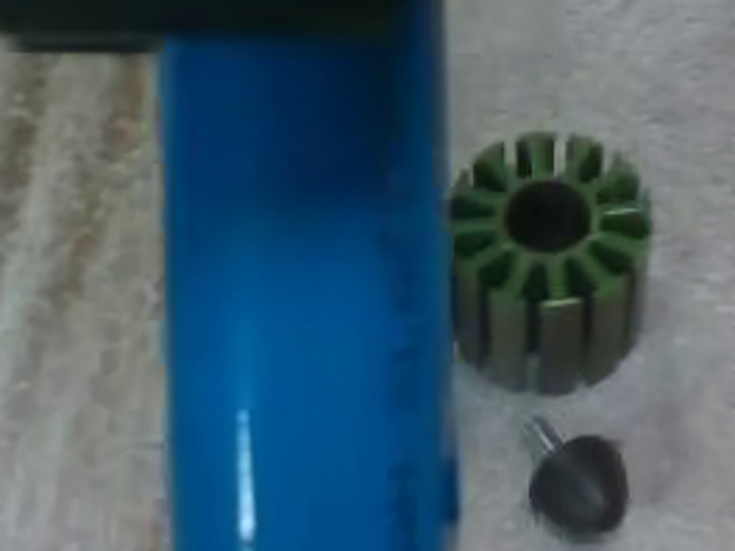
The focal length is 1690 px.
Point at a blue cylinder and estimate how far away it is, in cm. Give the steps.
Position in the image: (304, 143)
Edges: (172, 416), (447, 408)
Apparent size = sqrt((447 - 172)^2 + (416 - 408)^2) = 275 px
Actual size: about 1.5 cm
Depth = focal length * actual size / apparent size = 1690 * 1.5 / 275 = 9.2 cm
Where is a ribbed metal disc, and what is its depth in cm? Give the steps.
Position in the image: (552, 215)
Edges: (549, 134), (549, 393)
Apparent size = 393 - 134 = 259 px
Actual size: about 5.3 cm
Depth = focal length * actual size / apparent size = 1690 * 5.3 / 259 = 34.6 cm
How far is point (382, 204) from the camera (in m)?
0.087
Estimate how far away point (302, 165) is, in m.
0.087
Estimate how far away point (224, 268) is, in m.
0.088
